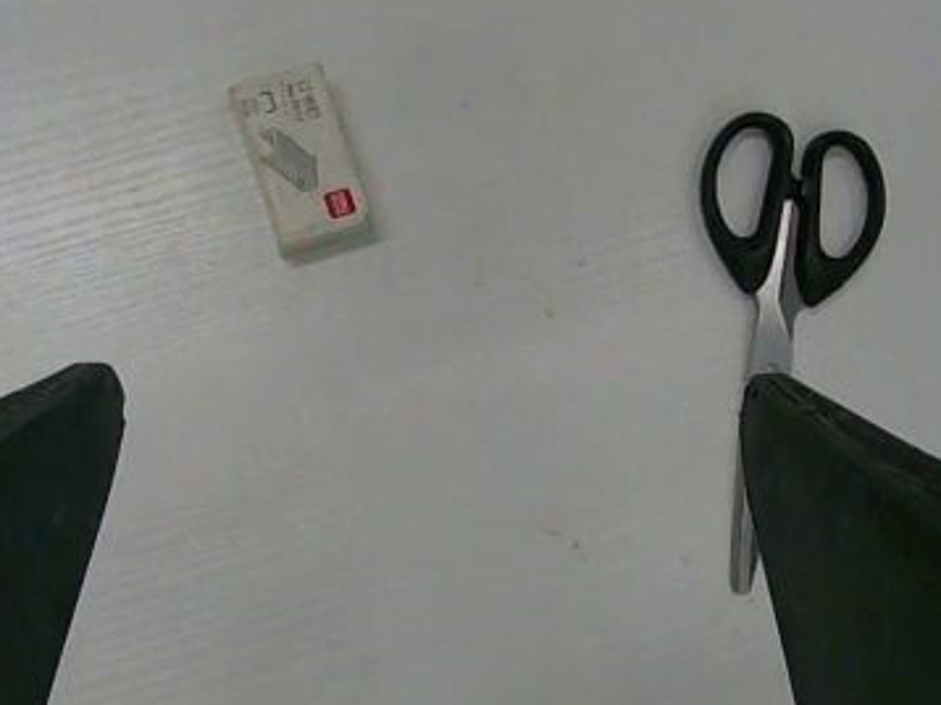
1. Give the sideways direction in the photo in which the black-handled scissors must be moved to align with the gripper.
left
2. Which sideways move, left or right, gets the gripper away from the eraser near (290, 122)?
right
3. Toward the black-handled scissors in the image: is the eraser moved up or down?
down
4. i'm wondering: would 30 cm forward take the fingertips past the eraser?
yes
